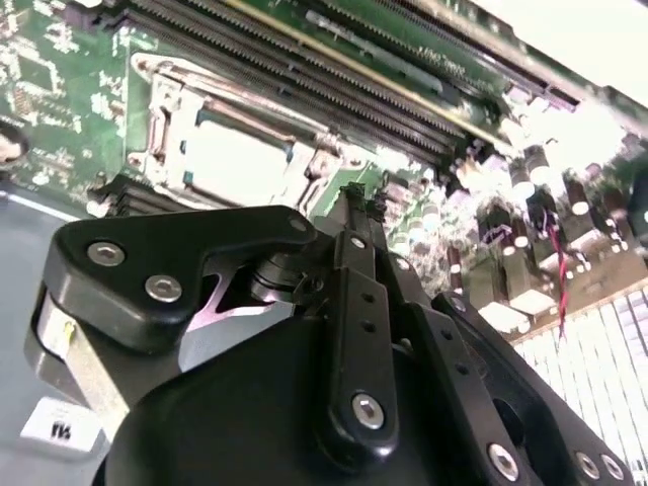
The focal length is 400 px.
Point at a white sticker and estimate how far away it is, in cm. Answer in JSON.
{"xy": [62, 424], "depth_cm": 18.3}
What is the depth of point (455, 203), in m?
0.162
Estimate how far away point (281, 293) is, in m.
0.115
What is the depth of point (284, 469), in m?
0.056
